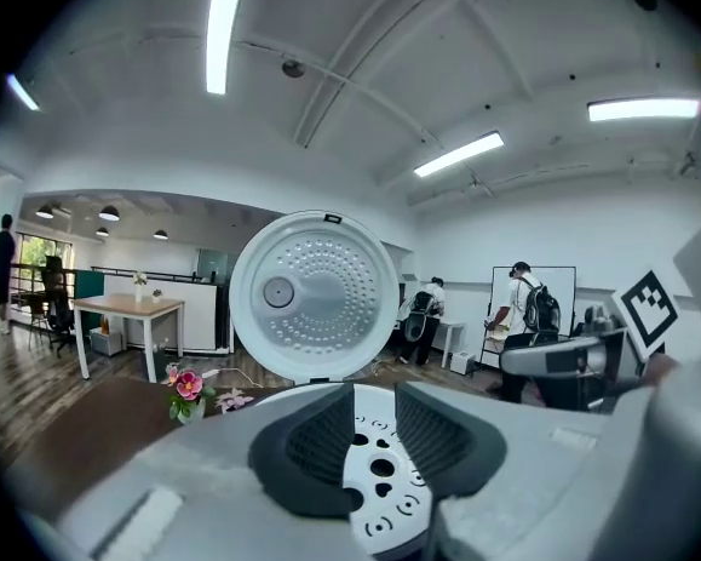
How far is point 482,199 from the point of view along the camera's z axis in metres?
2.445

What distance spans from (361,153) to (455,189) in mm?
1799

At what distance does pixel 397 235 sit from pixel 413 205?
774 mm

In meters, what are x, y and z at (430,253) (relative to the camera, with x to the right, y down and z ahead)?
(1.574, -0.546, 3.387)

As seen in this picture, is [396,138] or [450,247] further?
[450,247]

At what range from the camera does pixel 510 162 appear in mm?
1905

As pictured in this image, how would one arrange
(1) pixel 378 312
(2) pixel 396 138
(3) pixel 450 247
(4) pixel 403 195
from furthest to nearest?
(4) pixel 403 195 → (3) pixel 450 247 → (2) pixel 396 138 → (1) pixel 378 312

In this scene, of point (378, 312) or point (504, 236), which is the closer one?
point (378, 312)

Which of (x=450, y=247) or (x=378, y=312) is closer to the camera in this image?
(x=378, y=312)

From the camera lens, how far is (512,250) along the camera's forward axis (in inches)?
78.79

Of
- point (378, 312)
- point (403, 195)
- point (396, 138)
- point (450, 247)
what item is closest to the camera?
point (378, 312)

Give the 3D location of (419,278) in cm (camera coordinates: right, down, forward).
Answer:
(141.4, -5.9, 356.8)

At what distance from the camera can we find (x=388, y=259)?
270 mm

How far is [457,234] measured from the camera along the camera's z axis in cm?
287.8

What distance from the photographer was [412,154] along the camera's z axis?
262.9 centimetres

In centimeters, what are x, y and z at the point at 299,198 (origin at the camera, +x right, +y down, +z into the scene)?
(-86.2, -137.8, 291.3)

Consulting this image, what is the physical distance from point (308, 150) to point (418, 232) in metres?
2.698

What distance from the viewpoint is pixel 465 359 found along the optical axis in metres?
2.127

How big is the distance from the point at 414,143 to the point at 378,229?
1666mm

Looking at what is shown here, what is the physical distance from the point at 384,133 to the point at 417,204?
1.628 metres

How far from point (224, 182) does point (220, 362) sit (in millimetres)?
2607

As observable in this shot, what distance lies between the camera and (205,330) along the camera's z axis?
221.9 centimetres

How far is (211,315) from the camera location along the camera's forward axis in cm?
227.7
